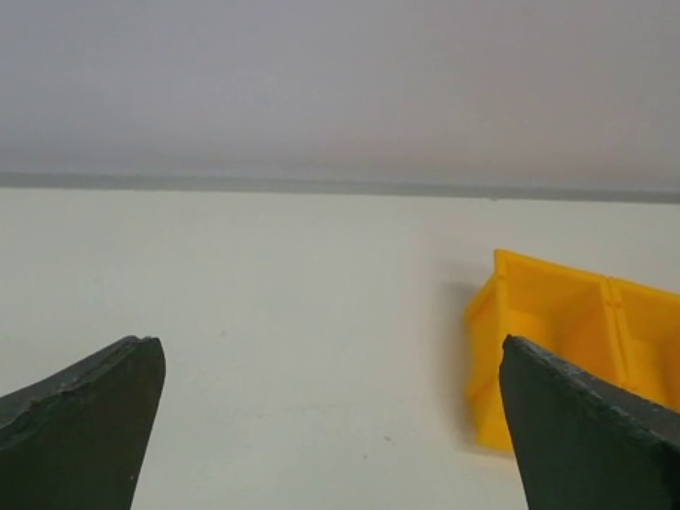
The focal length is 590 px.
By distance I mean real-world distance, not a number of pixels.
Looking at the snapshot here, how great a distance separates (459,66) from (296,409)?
0.378 m

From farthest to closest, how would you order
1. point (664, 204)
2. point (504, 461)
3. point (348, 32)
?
point (664, 204) > point (348, 32) > point (504, 461)

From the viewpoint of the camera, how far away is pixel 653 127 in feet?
2.423

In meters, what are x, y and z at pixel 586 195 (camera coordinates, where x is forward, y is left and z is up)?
(0.796, -0.331, 0.080)

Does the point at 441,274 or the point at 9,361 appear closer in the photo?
the point at 9,361

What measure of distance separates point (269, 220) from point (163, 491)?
0.976 ft

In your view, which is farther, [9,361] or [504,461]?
[504,461]

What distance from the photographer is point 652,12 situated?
1.974 feet

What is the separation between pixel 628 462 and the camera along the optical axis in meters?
0.083

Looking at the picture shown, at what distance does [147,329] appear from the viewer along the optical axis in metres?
0.518

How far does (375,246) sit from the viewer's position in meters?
0.643

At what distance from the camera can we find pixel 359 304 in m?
0.588

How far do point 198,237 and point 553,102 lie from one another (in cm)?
42.2

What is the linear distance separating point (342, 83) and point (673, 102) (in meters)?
0.410

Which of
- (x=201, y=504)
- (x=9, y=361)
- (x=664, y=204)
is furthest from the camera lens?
(x=664, y=204)

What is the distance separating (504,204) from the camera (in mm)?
737

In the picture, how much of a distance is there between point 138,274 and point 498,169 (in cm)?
45.3

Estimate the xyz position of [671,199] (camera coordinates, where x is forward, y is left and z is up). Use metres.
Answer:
(0.844, -0.473, 0.078)

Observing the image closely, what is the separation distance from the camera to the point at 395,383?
0.542 metres

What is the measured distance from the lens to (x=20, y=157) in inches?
23.18

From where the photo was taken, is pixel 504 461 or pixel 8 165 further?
pixel 8 165

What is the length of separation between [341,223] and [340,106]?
124 millimetres

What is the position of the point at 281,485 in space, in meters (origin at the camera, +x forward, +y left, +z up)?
(0.460, 0.047, -0.185)
